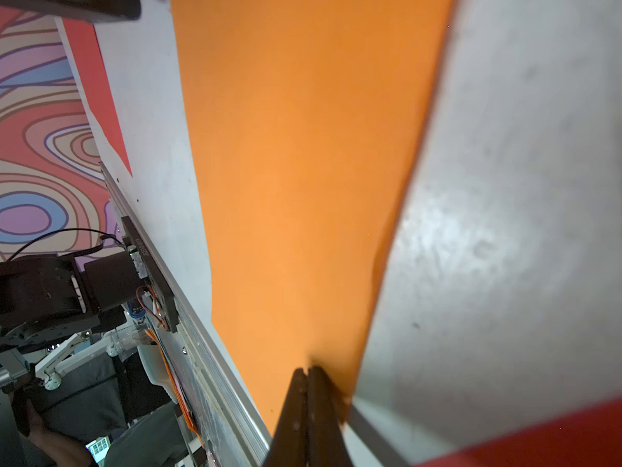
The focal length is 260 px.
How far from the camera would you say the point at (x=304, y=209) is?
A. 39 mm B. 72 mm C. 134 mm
B
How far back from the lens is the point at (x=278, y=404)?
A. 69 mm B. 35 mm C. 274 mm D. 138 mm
D
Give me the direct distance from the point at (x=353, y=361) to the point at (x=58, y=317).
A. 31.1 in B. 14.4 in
B
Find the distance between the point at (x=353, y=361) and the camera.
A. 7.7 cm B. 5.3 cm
A
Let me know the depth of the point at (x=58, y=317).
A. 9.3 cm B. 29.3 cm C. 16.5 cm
B
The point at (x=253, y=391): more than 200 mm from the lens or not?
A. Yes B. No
B
